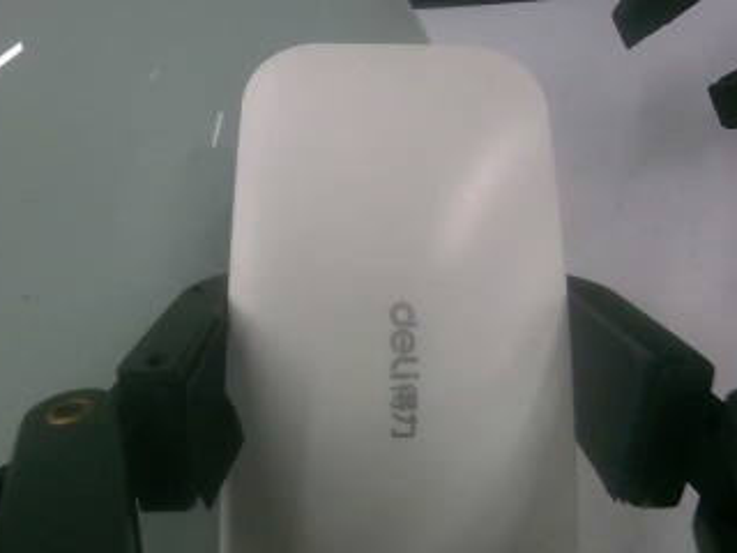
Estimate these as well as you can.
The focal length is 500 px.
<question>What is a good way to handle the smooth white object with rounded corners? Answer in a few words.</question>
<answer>Gently, by its long sides.</answer>
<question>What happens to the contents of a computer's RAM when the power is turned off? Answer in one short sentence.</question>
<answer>The contents of ordinary RAM are lost when the power is turned off.</answer>
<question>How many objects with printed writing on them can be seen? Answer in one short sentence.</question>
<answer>There is one object with printed writing on it.</answer>
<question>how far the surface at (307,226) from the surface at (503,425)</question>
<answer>Around 48mm.</answer>
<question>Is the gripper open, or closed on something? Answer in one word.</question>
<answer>Closed</answer>
